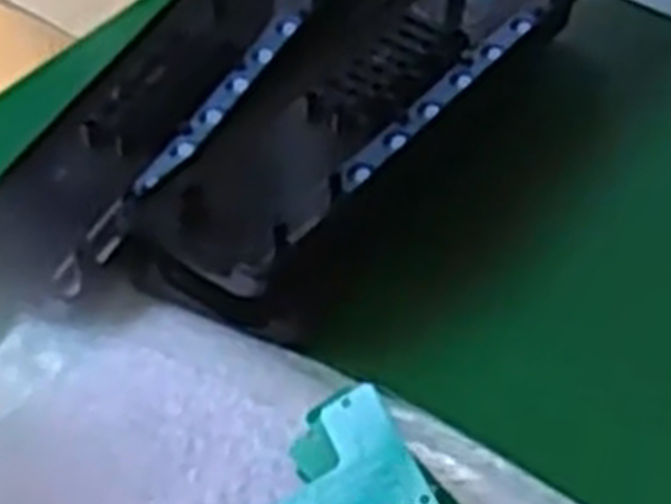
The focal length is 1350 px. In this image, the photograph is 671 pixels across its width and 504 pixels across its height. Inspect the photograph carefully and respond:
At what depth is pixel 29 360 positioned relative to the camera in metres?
0.471

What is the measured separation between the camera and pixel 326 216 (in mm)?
480

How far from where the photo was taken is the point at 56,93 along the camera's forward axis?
0.574 metres

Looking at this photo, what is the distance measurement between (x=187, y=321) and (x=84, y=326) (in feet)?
0.112

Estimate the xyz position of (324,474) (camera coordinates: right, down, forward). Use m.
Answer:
(-0.002, 0.068, 0.427)

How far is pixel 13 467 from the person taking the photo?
0.443 metres

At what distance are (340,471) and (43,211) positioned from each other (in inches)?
6.75

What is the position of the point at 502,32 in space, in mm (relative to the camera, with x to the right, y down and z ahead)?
(69, -91, 555)

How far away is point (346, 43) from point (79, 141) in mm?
112

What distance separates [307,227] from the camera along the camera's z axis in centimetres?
47.4

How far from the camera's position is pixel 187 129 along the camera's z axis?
21.91 inches

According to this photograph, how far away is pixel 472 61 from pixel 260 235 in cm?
12.8

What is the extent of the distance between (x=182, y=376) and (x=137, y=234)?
56mm

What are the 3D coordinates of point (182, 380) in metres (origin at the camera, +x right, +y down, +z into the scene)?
(-0.049, 0.042, 0.469)

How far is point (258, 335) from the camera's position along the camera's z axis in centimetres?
48.6

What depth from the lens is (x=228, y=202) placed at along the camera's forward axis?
1.609ft

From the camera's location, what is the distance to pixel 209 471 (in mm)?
443
